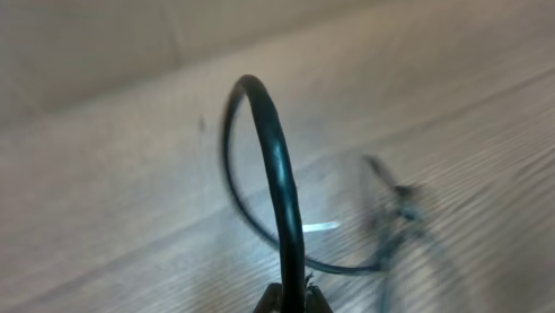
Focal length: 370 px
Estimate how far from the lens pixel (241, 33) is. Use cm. Around 40.2 centimetres.
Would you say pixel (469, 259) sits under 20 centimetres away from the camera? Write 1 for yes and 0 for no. 0
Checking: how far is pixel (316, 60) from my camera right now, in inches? 16.2 inches or so.
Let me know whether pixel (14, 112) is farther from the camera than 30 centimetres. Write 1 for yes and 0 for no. 1
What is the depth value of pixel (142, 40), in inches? Its depth is about 13.7 inches.
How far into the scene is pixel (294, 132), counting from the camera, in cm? About 38.0 centimetres.
